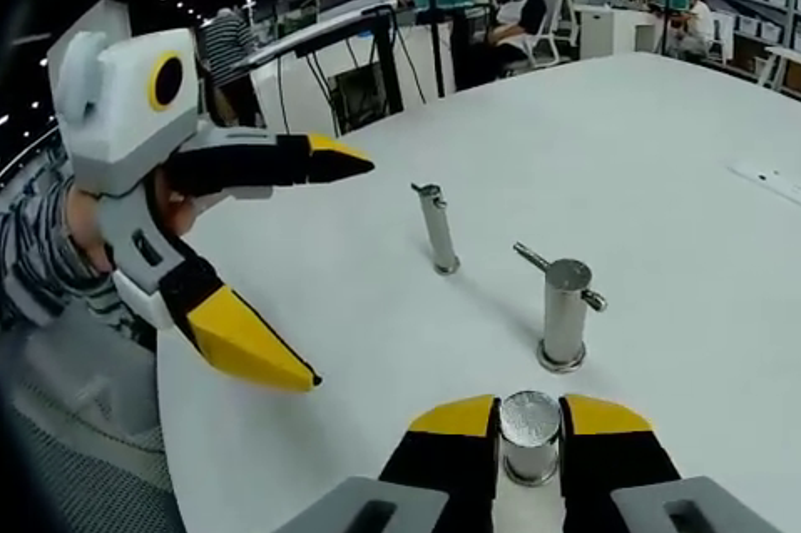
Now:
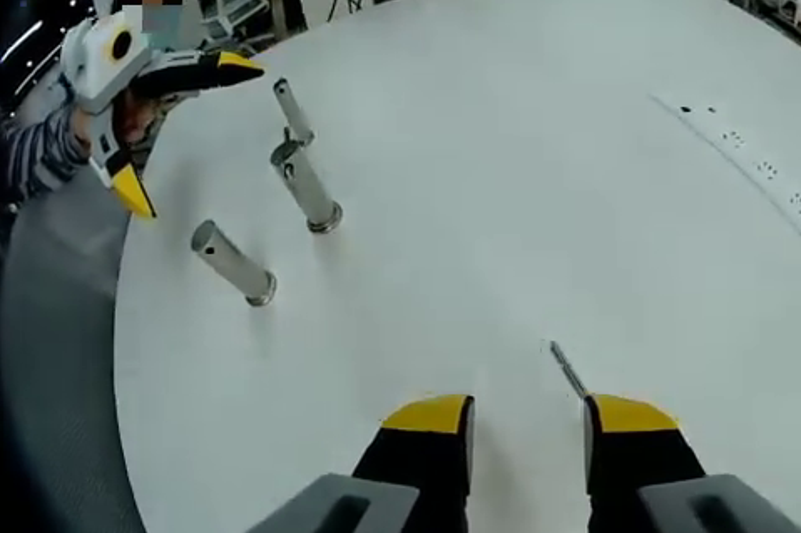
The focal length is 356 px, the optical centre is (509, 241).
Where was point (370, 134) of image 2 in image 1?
[538, 249]
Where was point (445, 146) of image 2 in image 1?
[632, 249]
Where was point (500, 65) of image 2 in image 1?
[607, 164]
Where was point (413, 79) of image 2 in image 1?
[533, 185]
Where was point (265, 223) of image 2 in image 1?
[462, 377]
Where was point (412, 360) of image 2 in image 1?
[745, 443]
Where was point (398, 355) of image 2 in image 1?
[733, 446]
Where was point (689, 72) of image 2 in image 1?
[737, 142]
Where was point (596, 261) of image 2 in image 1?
[799, 310]
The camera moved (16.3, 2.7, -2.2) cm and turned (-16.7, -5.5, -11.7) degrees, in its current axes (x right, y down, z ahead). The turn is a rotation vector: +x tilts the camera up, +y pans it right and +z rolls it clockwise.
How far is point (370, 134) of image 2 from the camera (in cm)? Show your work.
In image 1: (538, 249)
Lens distortion: too large to triangulate
Depth: about 26.3 cm
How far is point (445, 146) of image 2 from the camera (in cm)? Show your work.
In image 1: (632, 249)
Lens distortion: small
Without the rotation = (632, 249) rotated by (16.7, 5.5, 11.7) degrees = (682, 173)
Shift in x = 682 - 445 = 237 px
Pixels from centre = 682 - 509 = 173 px
Depth = (focal length * move right - pixels from centre * move ahead) / shift = (356 * 16.3 - 173 * (-2.2)) / 237 = (5802.8 - (-380.6)) / 237 = 6183.4 / 237 = 26.1 cm
